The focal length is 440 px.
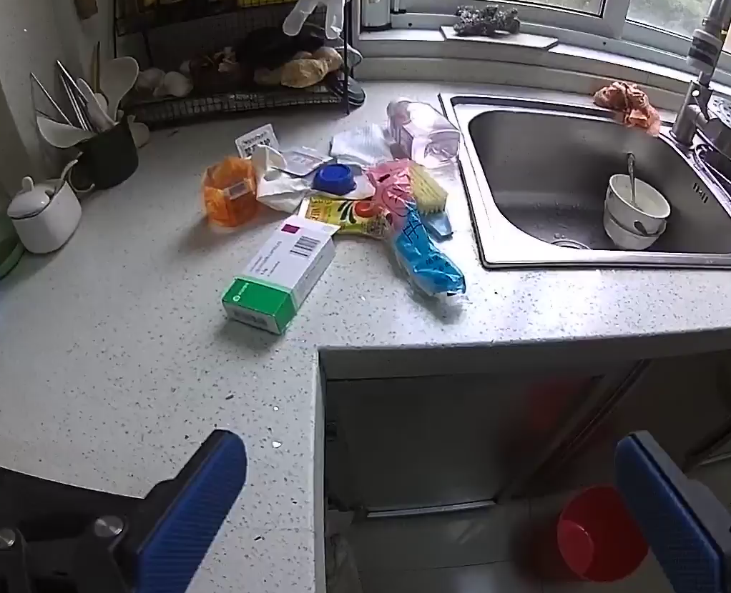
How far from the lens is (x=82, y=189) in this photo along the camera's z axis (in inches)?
20.13

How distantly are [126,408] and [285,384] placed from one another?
0.143 meters

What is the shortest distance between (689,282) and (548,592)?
81.6 cm

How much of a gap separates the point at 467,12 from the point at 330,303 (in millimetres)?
623

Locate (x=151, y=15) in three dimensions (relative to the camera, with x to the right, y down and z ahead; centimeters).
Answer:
(-35.6, -43.9, 52.8)

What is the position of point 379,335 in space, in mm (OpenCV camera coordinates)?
(11, 32, 361)

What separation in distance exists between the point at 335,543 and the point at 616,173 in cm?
90.6

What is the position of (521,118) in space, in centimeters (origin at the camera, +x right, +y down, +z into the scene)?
(25.3, -30.0, 65.5)

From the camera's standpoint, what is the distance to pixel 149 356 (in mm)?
355

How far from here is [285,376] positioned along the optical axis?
1.116 ft

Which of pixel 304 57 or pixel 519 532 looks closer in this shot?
pixel 304 57

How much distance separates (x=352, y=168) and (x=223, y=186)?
16.2 centimetres

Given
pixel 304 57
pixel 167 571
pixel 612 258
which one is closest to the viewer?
pixel 167 571

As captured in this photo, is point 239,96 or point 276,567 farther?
point 239,96

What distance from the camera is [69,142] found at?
0.443 metres

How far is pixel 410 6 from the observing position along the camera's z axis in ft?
2.259

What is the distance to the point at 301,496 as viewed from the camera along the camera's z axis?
277 mm

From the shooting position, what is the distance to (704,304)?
0.362 metres

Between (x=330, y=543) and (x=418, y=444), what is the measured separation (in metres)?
0.376

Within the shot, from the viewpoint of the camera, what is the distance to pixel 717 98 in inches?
24.18

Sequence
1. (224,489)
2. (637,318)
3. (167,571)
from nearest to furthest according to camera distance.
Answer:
1. (167,571)
2. (224,489)
3. (637,318)

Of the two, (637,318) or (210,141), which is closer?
(637,318)

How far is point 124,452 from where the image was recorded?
0.976 ft
